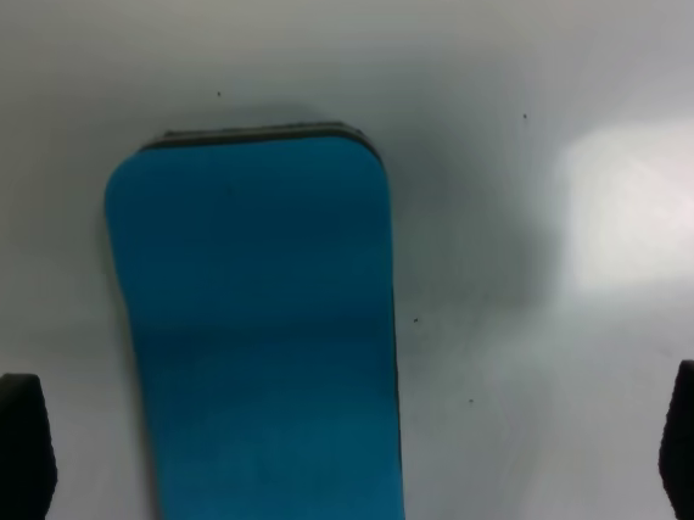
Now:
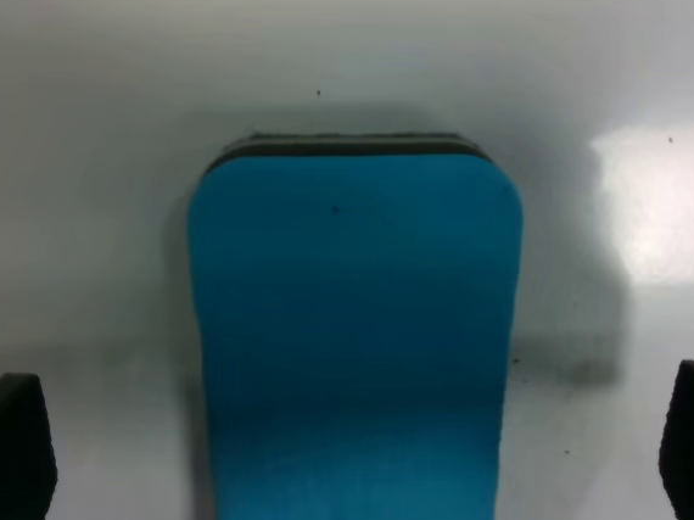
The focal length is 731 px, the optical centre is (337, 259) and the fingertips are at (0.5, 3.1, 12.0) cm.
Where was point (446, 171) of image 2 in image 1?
[326, 154]
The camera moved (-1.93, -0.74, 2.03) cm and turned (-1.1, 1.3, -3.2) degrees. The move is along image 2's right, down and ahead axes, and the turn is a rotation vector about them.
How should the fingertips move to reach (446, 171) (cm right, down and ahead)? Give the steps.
Same point in image 1: (326, 154)
Lens distortion: small
Without the rotation = (326, 154) rotated by (1.1, -1.3, 3.2) degrees = (316, 139)
Parallax in x = 316 − 446 = -130 px
Pixels from centre = 316 − 337 = -21 px
Depth = (focal length × move right − pixels from centre × move ahead) ÷ parallax = (731 × (-1.93) − (-21) × 2.03) ÷ (-130) = (-1410.83 − (-42.63)) ÷ (-130) = -1368.2 ÷ (-130) = 10.5 cm
Right of the camera = (x − centre x) × depth ÷ focal length = (446 − 337) × 10.5 ÷ 731 = 1.6 cm
Down from the camera = (y − centre y) × depth ÷ focal length = (171 − 259) × 10.5 ÷ 731 = -1.3 cm
Offset = (right, down, depth) − fingertips = (1.6, -1.3, 10.5) − (0.5, 3.1, 12.0) = (1.1, -4.4, -1.5) cm
Between the fingers? no
